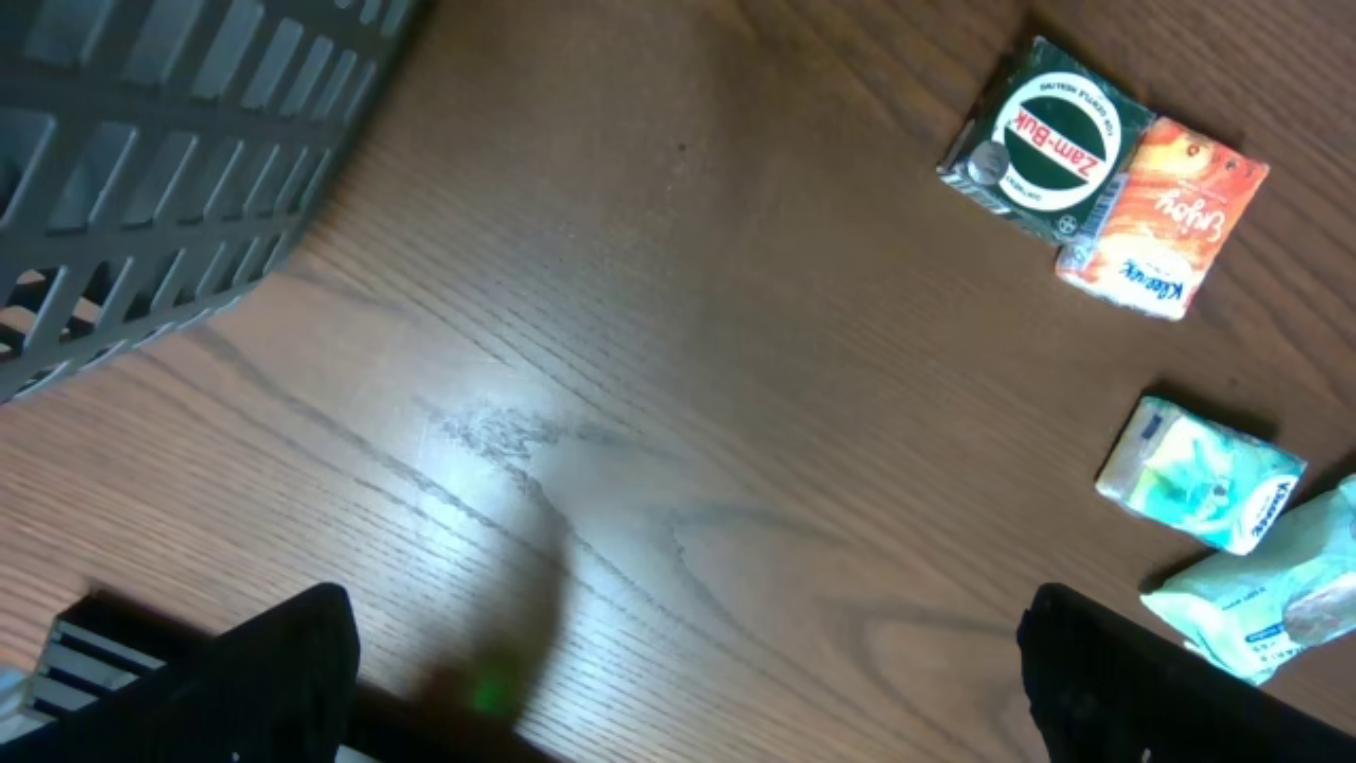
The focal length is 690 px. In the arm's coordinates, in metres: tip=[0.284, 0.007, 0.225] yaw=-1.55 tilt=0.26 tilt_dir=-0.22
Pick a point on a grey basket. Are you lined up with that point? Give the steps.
Grey basket: at (185, 102)
Spot straight below the gripper: (650, 353)
Error right in the picture ≈ -0.115 m
Error up in the picture ≈ 0.085 m
Picture right, in the arm's axes = (cos(yaw), sin(yaw)) = (cos(-1.55), sin(-1.55)) = (0.021, -1.000)
Picture up, in the arm's axes = (-sin(yaw), cos(yaw)) = (1.000, 0.021)
Move = error right × picture right + error up × picture up = -0.115 × (0.021, -1.000) + 0.085 × (1.000, 0.021) = (0.083, 0.117) m
Goal = tip + move = (0.284, 0.007) + (0.083, 0.117) = (0.367, 0.124) m
Length of the move = √(0.083² + 0.117²) = 0.143 m
Lined up (within 0.02 m)? 0.143 ≥ 0.02, so no
